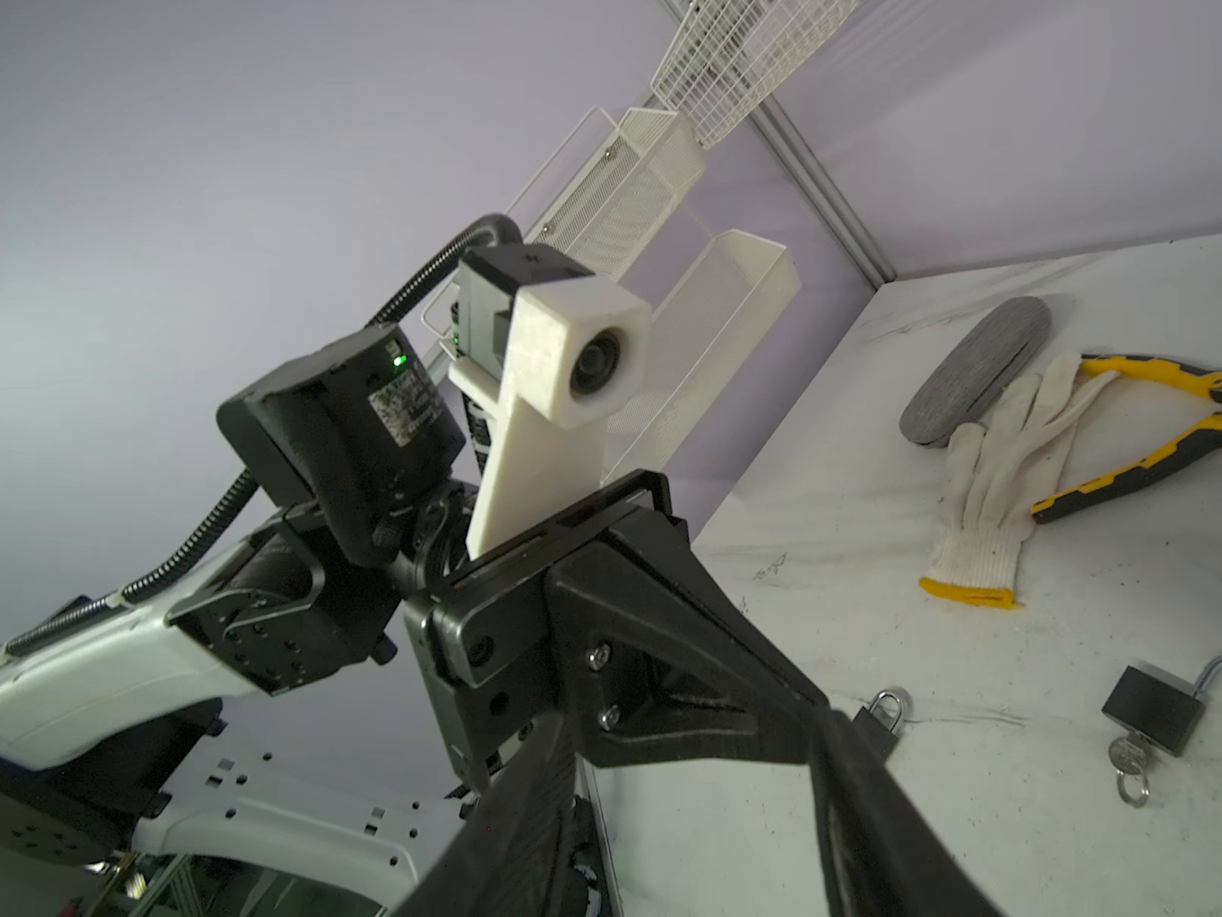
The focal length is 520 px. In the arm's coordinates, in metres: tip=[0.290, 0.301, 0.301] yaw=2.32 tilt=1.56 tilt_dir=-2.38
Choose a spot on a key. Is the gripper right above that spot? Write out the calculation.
Key: at (1127, 753)
Going straight down, the gripper lands: below the picture
Error right in the picture ≈ 0.051 m
Error up in the picture ≈ 0.100 m
Picture right, in the arm's axes = (cos(yaw), sin(yaw)) = (cos(2.32), sin(2.32)) = (-0.681, 0.732)
Picture up, in the arm's axes = (-sin(yaw), cos(yaw)) = (-0.732, -0.681)
Move = error right × picture right + error up × picture up = 0.051 × (-0.681, 0.732) + 0.100 × (-0.732, -0.681) = (-0.108, -0.031) m
Goal = tip + move = (0.290, 0.301) + (-0.108, -0.031) = (0.182, 0.270) m
Distance to move = √((-0.108)² + (-0.031)²) = 0.112 m
Lined up (within 0.02 m)? 0.112 ≥ 0.02, so no
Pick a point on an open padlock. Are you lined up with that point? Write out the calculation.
Open padlock: at (1159, 711)
Going straight down, the gripper lands: below the picture
Error right in the picture ≈ 0.075 m
Error up in the picture ≈ 0.107 m
Picture right, in the arm's axes = (cos(yaw), sin(yaw)) = (cos(2.32), sin(2.32)) = (-0.681, 0.732)
Picture up, in the arm's axes = (-sin(yaw), cos(yaw)) = (-0.732, -0.681)
Move = error right × picture right + error up × picture up = 0.075 × (-0.681, 0.732) + 0.107 × (-0.732, -0.681) = (-0.129, -0.018) m
Goal = tip + move = (0.290, 0.301) + (-0.129, -0.018) = (0.161, 0.283) m
Distance to move = √((-0.129)² + (-0.018)²) = 0.130 m
Lined up (within 0.02 m)? 0.130 ≥ 0.02, so no
